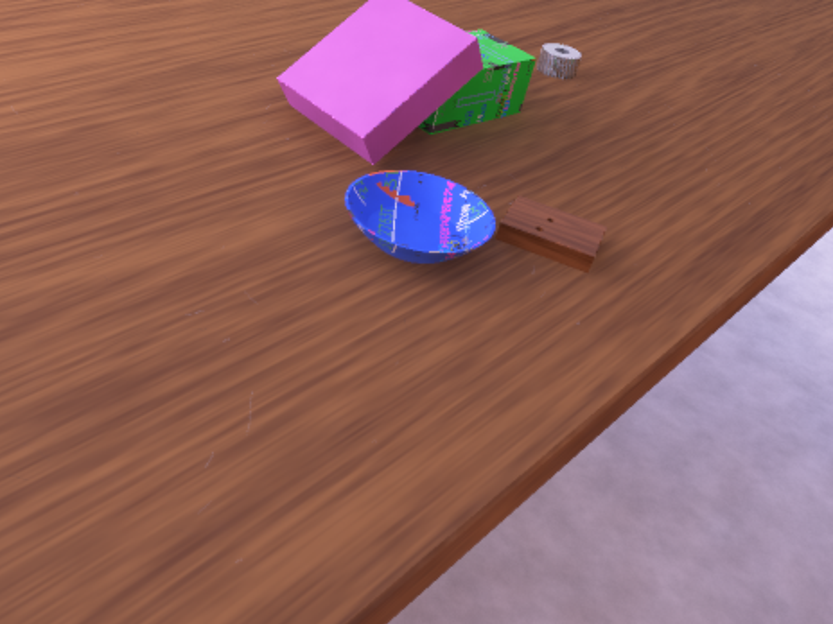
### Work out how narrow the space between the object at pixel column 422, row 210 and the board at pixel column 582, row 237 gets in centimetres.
1.1

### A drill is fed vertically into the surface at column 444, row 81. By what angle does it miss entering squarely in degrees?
89

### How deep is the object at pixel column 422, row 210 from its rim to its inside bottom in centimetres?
1.7

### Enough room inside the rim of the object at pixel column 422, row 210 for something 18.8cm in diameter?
No.

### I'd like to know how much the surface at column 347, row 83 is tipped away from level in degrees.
32

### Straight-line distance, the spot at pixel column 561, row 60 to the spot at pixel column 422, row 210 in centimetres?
30.4

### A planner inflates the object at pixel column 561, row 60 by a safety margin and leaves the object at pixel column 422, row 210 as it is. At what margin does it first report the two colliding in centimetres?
28.5

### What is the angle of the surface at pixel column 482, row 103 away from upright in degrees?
0

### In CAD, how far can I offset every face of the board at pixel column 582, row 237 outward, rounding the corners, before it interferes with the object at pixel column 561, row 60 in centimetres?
26.0

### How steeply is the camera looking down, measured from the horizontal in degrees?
37

